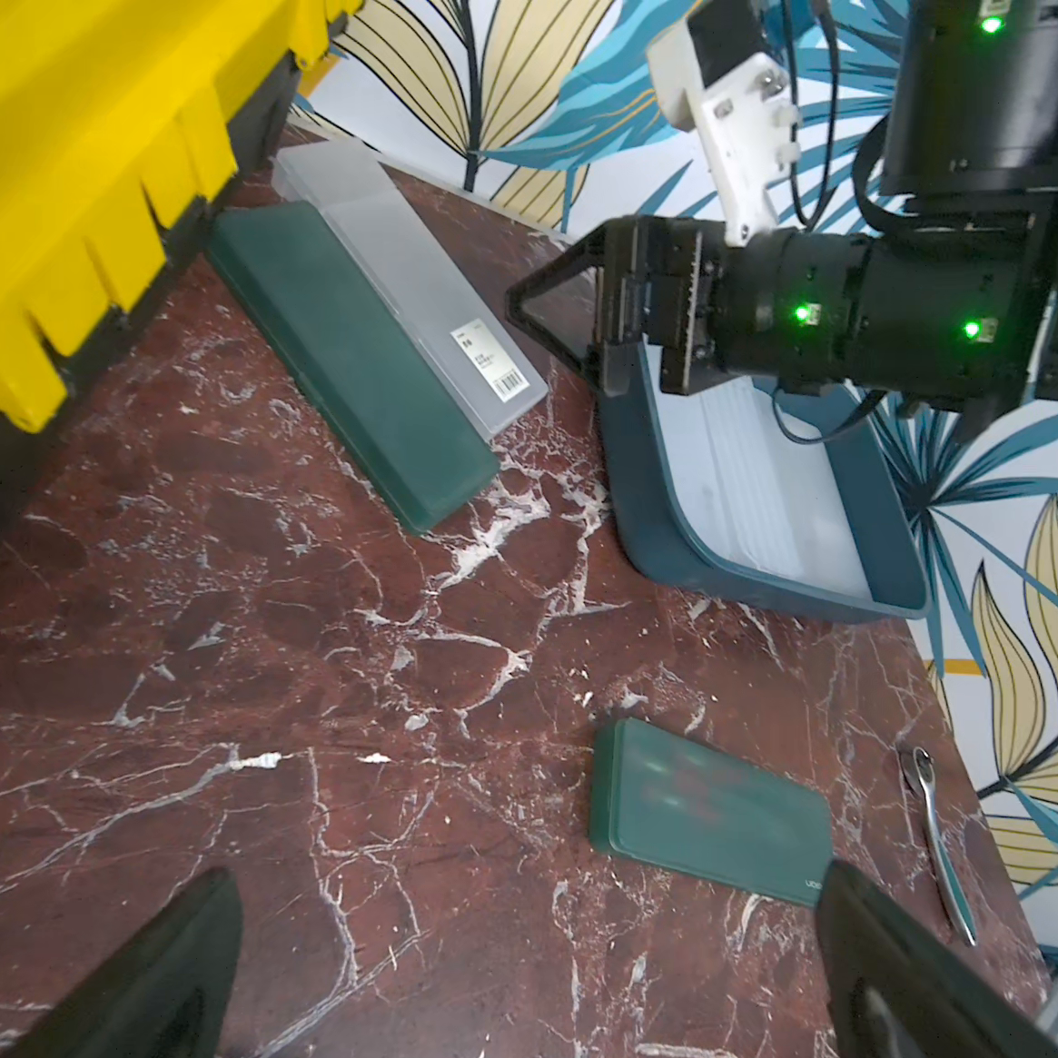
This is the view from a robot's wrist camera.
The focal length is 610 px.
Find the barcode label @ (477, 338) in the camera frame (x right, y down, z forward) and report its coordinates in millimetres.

[-34, -128, 412]

